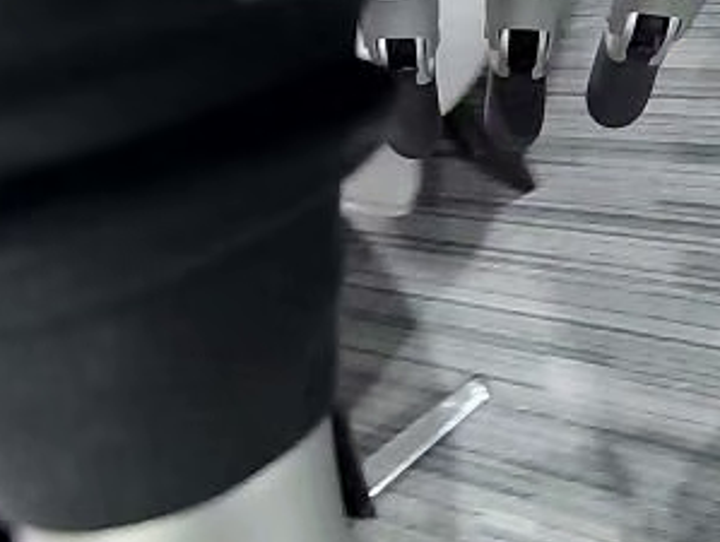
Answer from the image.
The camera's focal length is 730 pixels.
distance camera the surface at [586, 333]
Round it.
Looks like 61 centimetres.

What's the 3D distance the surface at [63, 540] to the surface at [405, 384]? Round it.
Best guess: 65 centimetres.

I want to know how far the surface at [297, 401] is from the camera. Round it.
It's about 7 centimetres away.

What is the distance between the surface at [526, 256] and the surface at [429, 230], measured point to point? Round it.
About 10 centimetres.

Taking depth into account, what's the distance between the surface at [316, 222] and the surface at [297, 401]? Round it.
The distance is about 2 centimetres.

